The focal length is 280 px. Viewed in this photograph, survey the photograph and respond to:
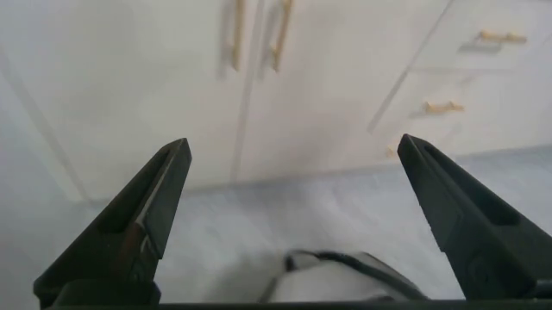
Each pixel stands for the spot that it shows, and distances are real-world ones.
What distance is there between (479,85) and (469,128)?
0.259 m

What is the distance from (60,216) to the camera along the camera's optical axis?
0.673m

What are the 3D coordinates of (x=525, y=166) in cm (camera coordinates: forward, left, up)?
(148.5, -132.6, -4.4)

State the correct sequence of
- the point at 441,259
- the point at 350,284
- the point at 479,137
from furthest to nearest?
the point at 479,137
the point at 441,259
the point at 350,284

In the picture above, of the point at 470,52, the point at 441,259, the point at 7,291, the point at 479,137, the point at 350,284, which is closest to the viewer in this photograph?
the point at 7,291

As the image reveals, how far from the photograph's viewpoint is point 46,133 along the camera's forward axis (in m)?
0.579

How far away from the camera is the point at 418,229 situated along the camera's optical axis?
3.558ft

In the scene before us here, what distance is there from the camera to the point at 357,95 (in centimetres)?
76.9

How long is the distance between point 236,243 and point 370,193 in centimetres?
58.5

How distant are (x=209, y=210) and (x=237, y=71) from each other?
0.531 meters

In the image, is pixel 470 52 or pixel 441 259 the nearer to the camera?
pixel 470 52

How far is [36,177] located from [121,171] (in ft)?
0.602

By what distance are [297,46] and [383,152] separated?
66.5cm

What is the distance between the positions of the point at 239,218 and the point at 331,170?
395 mm

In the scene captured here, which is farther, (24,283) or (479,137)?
(479,137)

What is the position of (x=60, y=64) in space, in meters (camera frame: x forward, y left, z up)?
(0.478, 0.378, 0.165)

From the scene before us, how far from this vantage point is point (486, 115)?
42.92 inches

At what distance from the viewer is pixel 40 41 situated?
0.443 m

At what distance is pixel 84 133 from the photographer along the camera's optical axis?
1.984ft

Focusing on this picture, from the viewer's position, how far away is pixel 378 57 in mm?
681

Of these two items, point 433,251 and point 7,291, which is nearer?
point 7,291

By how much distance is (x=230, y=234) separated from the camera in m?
0.916

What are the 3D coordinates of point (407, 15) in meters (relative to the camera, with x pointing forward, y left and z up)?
(0.608, -0.283, 0.313)
